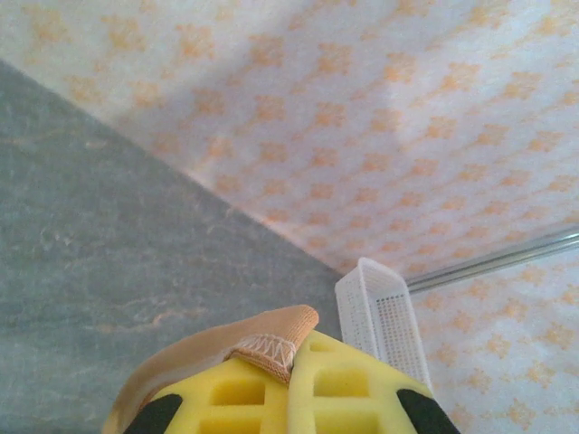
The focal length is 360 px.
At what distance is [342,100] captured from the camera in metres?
0.545

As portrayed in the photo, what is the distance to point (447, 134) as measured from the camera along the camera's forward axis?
0.593m

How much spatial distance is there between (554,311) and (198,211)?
2.639ft

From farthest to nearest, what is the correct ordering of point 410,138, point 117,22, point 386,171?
point 386,171, point 410,138, point 117,22

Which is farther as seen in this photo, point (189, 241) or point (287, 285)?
point (287, 285)

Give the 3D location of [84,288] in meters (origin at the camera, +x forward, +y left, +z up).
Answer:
(0.461, 0.262, -0.093)

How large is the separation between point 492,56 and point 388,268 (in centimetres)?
59.5

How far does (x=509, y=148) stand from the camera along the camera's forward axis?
61.7 cm

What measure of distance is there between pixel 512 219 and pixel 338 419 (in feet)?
2.877

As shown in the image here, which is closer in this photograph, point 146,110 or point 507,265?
point 146,110

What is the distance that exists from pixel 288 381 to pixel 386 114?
21.81 inches

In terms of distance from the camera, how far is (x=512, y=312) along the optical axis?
0.841 m

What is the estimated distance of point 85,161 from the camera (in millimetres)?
530

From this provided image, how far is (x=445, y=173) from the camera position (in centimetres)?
66.9

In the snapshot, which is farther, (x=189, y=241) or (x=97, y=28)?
(x=189, y=241)

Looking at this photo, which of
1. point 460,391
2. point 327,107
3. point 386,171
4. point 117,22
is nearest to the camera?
point 117,22

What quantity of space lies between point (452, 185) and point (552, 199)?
223 millimetres

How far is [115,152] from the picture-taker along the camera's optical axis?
576mm

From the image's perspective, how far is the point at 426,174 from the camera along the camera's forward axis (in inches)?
26.46

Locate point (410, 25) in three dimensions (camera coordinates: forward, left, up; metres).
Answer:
(0.451, -0.160, 0.246)

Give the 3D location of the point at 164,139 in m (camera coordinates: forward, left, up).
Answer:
(0.609, 0.208, 0.134)

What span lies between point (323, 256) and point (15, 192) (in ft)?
2.156

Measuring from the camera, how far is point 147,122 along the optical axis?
0.581m
